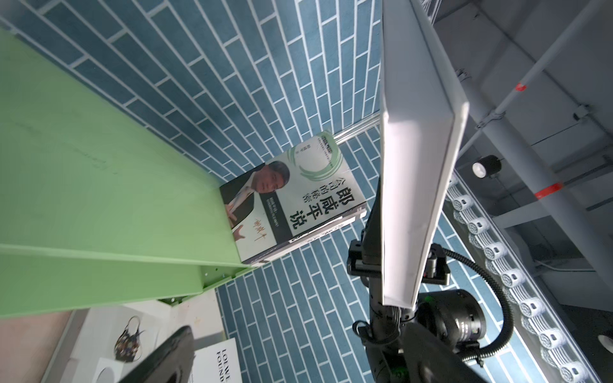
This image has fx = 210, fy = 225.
**Question:** How far away does the white book at pixel (411, 185) sit from the point where this was shot (cm)? Format: JSON
**Answer:** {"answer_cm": 9.6}

**Question:** which one is more distant pixel (160, 245) or pixel (305, 355)
Format: JSON
**Answer:** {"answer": "pixel (305, 355)"}

**Question:** From the camera's viewpoint, is pixel (265, 370) closer in than pixel (316, 155)? Format: JSON
**Answer:** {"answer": false}

**Question:** What depth would a depth sensor at the camera report for pixel (207, 39) (cm)? Format: JSON
**Answer:** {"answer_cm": 41.1}

**Question:** Compute the norm of the vector from pixel (207, 39) to the white book at pixel (411, 185). [cm] Format: JSON
**Answer:** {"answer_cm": 48.7}

**Question:** depth of pixel (329, 75)
[cm] Format: JSON
**Answer:** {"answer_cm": 59.6}

**Question:** Distance of pixel (292, 344) from the lens (cm)? Format: JSON
**Answer:** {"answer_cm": 74.6}

